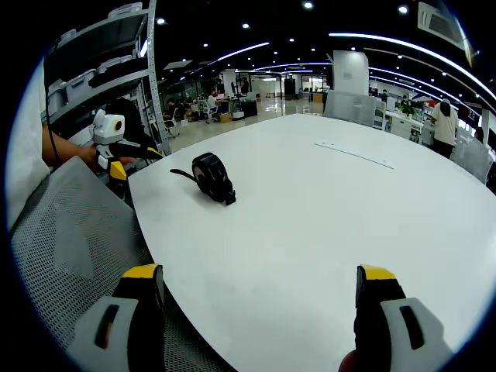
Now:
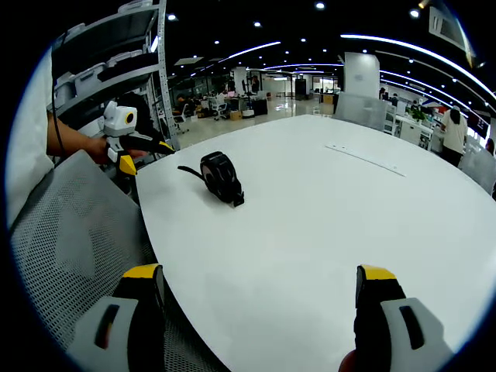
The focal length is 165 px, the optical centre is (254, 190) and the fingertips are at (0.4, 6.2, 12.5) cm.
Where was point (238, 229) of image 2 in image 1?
[232, 227]
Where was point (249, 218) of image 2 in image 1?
[244, 217]
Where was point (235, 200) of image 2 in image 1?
[226, 199]
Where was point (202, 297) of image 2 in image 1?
[202, 297]
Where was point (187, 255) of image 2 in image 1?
[184, 255]
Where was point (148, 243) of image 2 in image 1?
[144, 247]
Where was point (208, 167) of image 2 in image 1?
[199, 167]
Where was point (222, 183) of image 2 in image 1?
[214, 182]
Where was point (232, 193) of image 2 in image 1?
[224, 192]
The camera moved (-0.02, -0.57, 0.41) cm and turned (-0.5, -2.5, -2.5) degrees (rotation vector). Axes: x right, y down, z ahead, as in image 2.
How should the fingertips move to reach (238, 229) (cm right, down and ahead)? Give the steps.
Match in image 1: (232, 227)
Lens distortion: small
Without the rotation = (232, 227) rotated by (0.5, 2.5, 2.5) degrees = (238, 224)
Disparity in y = 224 - 229 = -5 px, too small to triangulate
Depth ≈ 25.8 cm
Right of the camera = (x - centre x) · depth / focal length = (238 - 254) · 25.8 / 165 = -2.5 cm
Down from the camera = (y - centre y) · depth / focal length = (229 - 190) · 25.8 / 165 = 6.1 cm
From the fingertips = (right, down, depth) - fingertips = (-2.5, 6.1, 25.8) - (0.4, 6.2, 12.5) = (-2.9, -0.1, 13.3) cm
Is that point where the fingertips would close? no
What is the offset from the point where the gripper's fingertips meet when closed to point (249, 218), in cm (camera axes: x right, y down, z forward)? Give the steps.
Match in image 1: (244, 217)
Lens distortion: small
Without the rotation = (244, 217) rotated by (0.5, 2.5, 2.5) degrees = (250, 215)
Disparity in y = 215 - 218 = -3 px, too small to triangulate
Depth ≈ 27.6 cm
Right of the camera = (x - centre x) · depth / focal length = (249 - 254) · 27.6 / 165 = -0.8 cm
Down from the camera = (y - centre y) · depth / focal length = (218 - 190) · 27.6 / 165 = 4.7 cm
From the fingertips = (right, down, depth) - fingertips = (-0.8, 4.7, 27.6) - (0.4, 6.2, 12.5) = (-1.2, -1.5, 15.1) cm
Is that point where the fingertips would close? no
